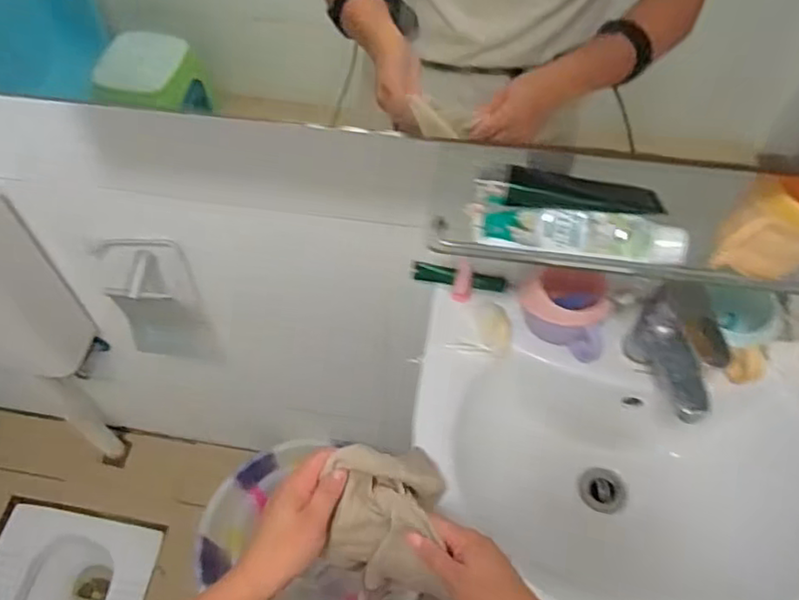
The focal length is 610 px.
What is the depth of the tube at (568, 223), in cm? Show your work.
Edge pixels: (469, 207), (689, 244)
True size ~ 20.5 cm
Size in the image = sqrt((689 - 469)**2 + (244 - 207)**2) = 223 px
Distance from the camera = focal length * true size / size in the image = 610 * 20.5 / 223 = 56.1 cm
